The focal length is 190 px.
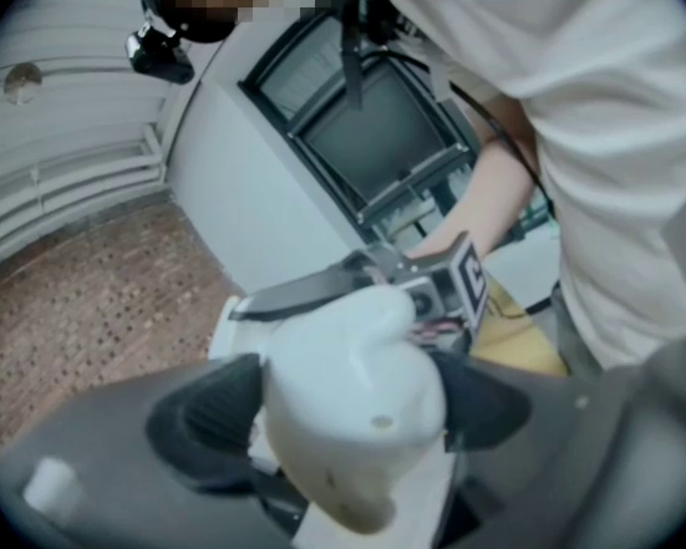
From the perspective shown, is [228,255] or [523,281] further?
[228,255]

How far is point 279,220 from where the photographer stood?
1206 millimetres

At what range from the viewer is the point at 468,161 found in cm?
87.8

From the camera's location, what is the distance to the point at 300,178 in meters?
1.08

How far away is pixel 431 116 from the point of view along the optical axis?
95.3 centimetres

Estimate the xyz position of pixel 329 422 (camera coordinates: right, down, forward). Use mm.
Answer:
(-6, 58, 63)

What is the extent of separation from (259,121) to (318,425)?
1581 millimetres

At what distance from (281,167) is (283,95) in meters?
0.90

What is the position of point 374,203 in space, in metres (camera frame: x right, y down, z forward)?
(0.215, -0.493, 1.232)

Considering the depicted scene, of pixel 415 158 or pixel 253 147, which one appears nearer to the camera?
pixel 253 147

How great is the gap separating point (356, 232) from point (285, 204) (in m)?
0.53

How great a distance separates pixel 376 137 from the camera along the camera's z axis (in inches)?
46.43

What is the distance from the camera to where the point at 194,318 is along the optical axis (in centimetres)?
126.7

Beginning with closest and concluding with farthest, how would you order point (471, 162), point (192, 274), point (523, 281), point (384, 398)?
point (384, 398), point (523, 281), point (471, 162), point (192, 274)

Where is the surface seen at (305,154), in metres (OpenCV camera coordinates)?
(-0.276, -0.862, 1.194)

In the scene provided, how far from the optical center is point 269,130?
1058 mm

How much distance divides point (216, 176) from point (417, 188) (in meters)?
1.49

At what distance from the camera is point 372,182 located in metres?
1.44

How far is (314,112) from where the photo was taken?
1.02m

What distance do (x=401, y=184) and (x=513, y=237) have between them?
85.8cm

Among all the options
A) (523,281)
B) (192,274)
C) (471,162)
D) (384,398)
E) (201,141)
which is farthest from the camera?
(192,274)

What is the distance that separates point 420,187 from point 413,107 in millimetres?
618

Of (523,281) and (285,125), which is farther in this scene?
(285,125)
